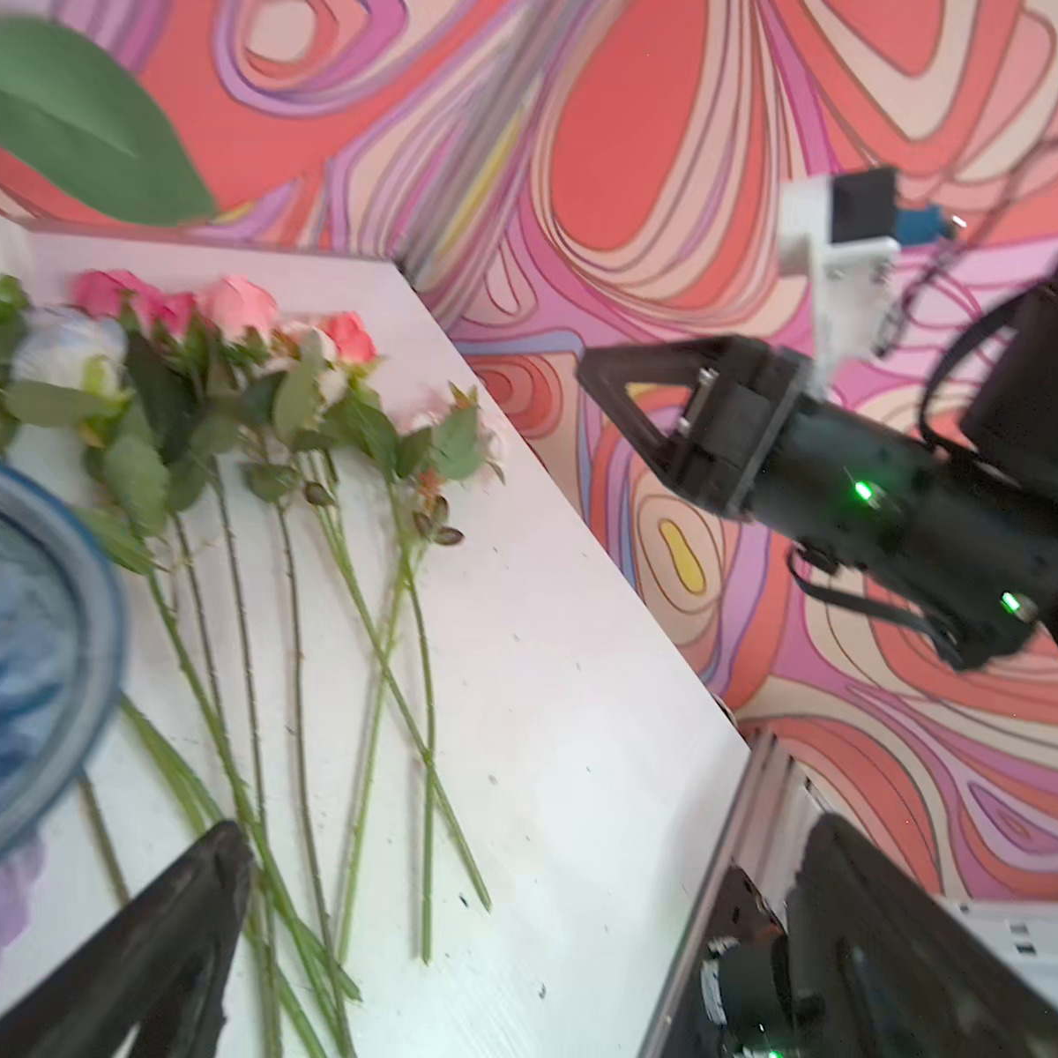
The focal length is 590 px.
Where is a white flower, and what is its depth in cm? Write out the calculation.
Location: (71, 354)
Opposite edges: (65, 387), (80, 314)
Size in pixels = √((80 - 65)² + (387 - 314)²) = 75 px
Physical size ≈ 4.3 cm
Depth = focal length × physical size / size in pixels = 590 × 4.3 / 75 = 33.8 cm
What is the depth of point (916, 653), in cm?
60.4
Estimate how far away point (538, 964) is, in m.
0.38
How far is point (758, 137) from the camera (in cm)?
57.0
